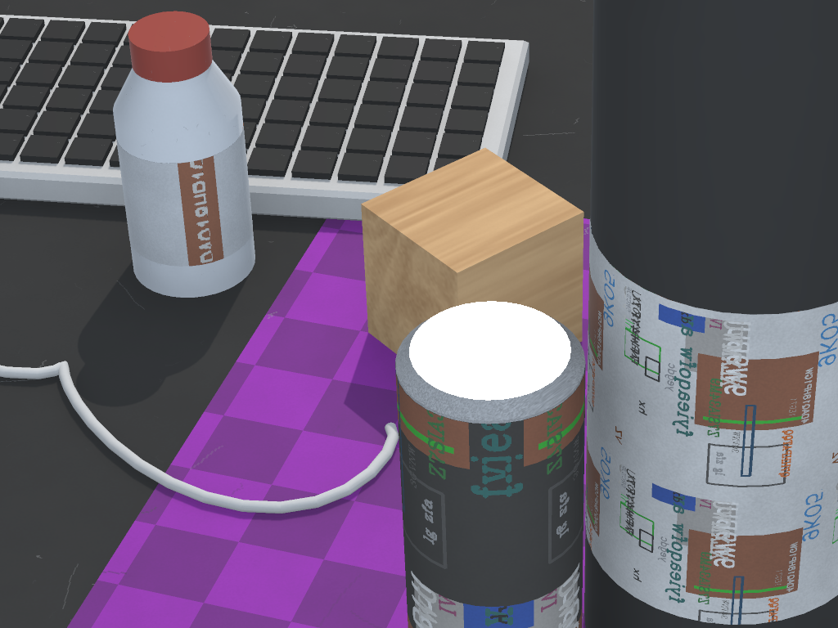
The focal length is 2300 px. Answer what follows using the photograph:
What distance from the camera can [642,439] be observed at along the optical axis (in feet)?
2.149

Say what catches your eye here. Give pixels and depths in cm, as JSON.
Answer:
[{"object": "bottle", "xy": [182, 161], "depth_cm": 85.4}]

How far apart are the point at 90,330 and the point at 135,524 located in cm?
11.5

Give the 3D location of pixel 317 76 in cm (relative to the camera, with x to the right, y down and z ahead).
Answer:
(-4.4, -10.2, 99.0)

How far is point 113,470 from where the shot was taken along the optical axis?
810 millimetres

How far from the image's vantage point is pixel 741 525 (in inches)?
25.92

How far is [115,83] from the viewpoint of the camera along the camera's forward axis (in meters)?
0.989

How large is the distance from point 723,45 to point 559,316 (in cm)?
28.5

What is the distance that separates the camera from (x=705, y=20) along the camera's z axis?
570mm

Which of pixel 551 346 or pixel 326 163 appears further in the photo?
pixel 326 163

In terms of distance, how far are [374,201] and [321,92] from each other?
154mm

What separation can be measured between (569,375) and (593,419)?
5.1cm

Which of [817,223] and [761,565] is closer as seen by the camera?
[817,223]

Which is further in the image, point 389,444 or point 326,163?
point 326,163

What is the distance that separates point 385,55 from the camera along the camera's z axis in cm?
100.1

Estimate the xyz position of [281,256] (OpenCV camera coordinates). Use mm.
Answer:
(-55, -23, 912)

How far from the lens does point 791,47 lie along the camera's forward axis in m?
0.566

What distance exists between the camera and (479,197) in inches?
32.87
